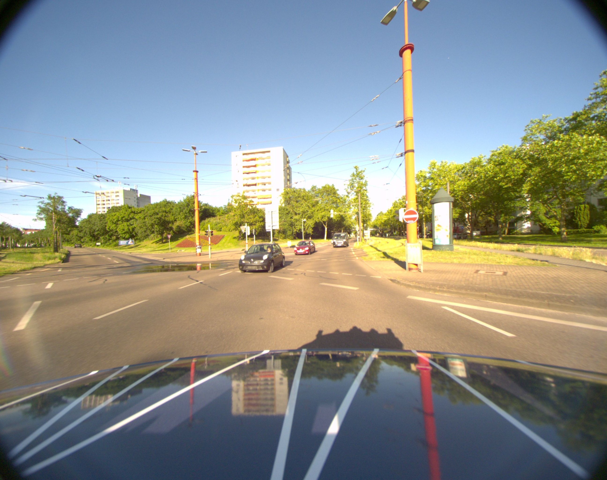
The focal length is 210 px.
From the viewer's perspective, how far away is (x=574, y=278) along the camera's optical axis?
7.35 meters

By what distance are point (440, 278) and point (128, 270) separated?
1806cm

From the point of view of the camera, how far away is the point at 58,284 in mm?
9573

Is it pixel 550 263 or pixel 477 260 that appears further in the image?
pixel 477 260

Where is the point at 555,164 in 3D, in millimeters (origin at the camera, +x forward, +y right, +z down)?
(20390, 23993, -7387)

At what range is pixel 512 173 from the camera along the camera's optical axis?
2699cm

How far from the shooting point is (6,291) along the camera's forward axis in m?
8.28

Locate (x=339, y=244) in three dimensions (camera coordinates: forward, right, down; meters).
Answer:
(31.85, 5.24, 0.27)

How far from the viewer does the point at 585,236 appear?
30.7 m

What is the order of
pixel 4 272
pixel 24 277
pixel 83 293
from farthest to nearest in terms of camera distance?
pixel 4 272, pixel 24 277, pixel 83 293

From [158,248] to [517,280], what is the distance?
174 ft

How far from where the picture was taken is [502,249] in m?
17.3

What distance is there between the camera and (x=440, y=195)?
17.5m

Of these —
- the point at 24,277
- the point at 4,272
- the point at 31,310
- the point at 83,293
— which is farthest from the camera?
the point at 4,272

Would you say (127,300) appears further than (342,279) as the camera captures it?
No

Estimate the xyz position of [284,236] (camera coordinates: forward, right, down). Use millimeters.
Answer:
(63721, -6071, -1662)

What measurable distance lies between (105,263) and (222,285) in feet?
61.1

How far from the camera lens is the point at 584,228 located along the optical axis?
1525 inches

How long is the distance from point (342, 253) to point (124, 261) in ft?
72.9

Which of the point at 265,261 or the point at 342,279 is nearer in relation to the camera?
the point at 342,279

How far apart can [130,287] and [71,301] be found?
5.91 ft

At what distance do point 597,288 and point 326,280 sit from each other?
787 centimetres

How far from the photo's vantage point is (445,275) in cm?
855
